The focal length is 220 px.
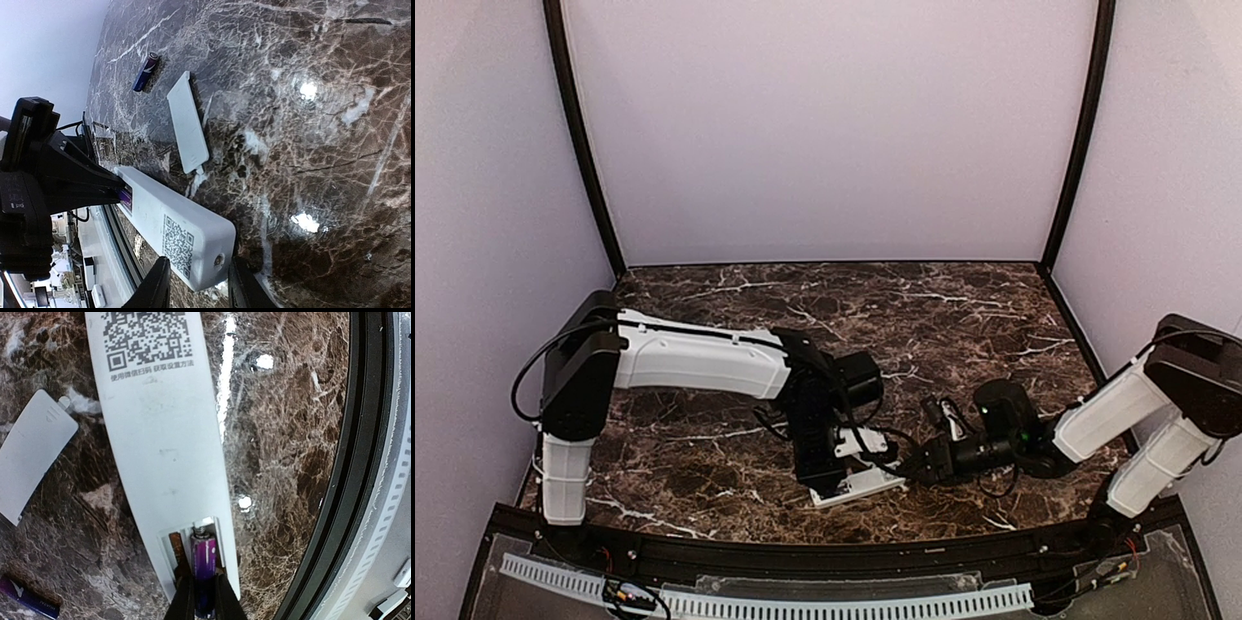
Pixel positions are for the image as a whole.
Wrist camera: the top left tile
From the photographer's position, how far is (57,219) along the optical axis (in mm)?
1136

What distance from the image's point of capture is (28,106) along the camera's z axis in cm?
11.0

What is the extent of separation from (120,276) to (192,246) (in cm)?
23.1

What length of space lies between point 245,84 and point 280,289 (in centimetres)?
9.3

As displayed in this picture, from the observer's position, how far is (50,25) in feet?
1.559

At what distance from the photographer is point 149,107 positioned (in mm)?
188

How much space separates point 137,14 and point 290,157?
278mm

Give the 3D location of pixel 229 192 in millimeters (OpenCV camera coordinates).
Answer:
(15, 19, 105)

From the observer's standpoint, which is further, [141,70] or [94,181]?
[141,70]

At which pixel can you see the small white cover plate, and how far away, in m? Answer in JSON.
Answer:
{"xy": [187, 131], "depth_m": 0.129}

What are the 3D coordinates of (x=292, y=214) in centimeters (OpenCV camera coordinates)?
(3.5, 2.3, 7.6)

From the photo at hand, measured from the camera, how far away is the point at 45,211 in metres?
0.071

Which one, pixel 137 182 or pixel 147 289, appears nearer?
pixel 147 289

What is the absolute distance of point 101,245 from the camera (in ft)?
1.157

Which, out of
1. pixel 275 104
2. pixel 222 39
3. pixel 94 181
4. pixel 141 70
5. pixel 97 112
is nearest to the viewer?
pixel 275 104

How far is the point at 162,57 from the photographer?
0.563 feet

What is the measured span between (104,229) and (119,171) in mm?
187

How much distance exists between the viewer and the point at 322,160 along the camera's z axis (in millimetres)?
67
